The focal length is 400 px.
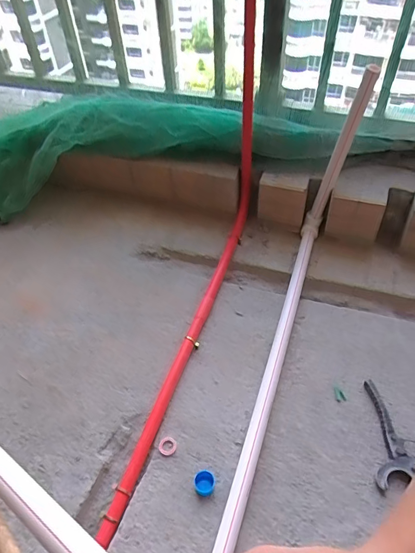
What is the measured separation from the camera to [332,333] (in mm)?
726

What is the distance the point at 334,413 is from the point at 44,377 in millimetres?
478

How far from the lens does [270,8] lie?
2.404 ft

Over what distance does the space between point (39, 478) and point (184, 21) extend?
80.3 centimetres

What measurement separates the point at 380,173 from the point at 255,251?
302mm

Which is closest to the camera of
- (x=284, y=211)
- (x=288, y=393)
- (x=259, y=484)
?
(x=259, y=484)

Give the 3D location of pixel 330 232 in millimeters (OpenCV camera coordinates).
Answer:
(264, -94, 856)

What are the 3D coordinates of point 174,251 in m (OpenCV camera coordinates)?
(-0.072, -0.055, 0.870)

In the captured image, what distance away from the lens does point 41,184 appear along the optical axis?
2.978 ft

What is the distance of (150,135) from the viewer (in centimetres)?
81.5

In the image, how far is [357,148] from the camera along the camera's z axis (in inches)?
31.63

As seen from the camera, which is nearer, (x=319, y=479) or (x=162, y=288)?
(x=319, y=479)

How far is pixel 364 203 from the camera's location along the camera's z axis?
2.551ft

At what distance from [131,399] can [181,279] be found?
0.889 feet

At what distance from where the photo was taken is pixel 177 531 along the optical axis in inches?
20.58

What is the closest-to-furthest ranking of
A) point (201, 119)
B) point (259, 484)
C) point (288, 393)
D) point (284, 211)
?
point (259, 484) < point (288, 393) < point (201, 119) < point (284, 211)

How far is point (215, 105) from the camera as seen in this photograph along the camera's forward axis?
763 millimetres

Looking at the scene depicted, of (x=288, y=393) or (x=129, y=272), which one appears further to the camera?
(x=129, y=272)

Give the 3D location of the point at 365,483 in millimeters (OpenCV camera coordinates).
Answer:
(221, 290, 558)

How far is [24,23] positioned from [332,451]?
100.4cm

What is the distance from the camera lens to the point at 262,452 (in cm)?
58.9

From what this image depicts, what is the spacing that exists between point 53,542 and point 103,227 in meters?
0.703

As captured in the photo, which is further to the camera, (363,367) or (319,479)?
(363,367)
